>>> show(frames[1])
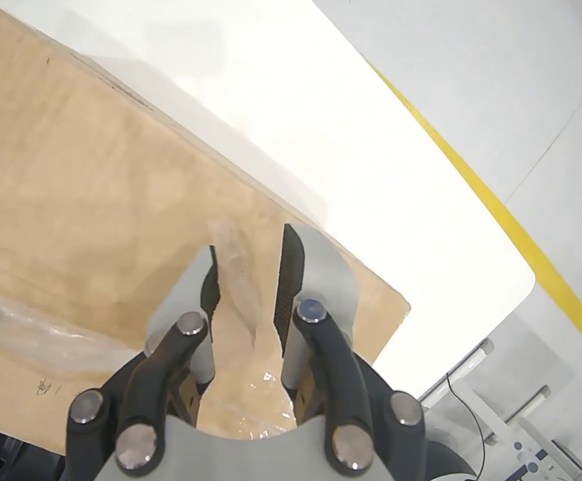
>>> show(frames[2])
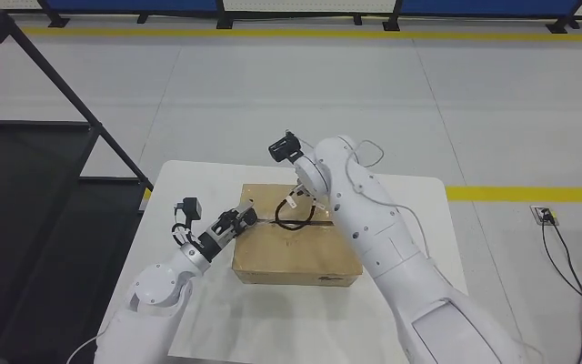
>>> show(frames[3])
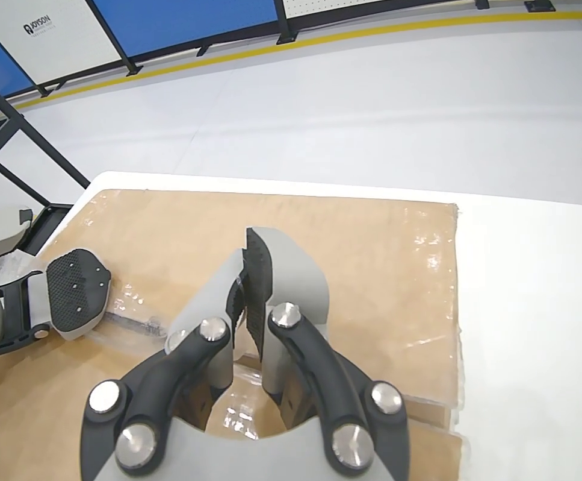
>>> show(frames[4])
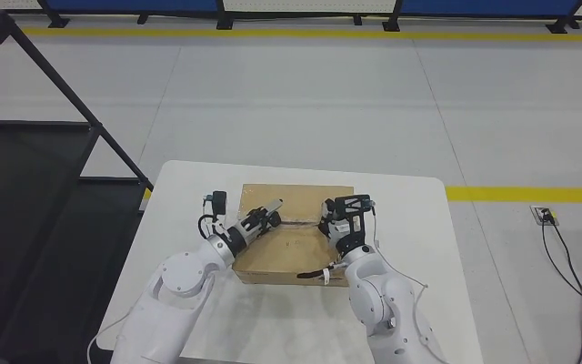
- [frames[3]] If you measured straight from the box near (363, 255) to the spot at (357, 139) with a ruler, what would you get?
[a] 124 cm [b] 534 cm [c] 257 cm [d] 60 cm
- a
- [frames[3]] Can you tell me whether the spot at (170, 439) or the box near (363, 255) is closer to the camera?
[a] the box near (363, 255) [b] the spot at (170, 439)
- b
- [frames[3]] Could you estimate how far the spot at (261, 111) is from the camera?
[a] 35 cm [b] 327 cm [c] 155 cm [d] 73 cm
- c
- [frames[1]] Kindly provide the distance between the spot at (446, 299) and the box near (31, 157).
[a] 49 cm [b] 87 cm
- a
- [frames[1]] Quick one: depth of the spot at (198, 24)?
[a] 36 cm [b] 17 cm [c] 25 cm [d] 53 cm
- c
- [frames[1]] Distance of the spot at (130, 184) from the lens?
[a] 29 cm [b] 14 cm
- b
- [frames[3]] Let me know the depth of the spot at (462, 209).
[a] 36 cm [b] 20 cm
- a
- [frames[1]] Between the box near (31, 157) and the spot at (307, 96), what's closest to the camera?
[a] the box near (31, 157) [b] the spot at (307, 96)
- a
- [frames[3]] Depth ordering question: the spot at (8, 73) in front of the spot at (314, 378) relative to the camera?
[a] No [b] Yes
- a
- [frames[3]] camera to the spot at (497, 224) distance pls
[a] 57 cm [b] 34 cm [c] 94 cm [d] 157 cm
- b
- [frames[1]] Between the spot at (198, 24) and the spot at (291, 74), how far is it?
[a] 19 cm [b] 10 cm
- b
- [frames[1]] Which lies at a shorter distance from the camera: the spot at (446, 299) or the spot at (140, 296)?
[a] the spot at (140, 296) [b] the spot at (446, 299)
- a
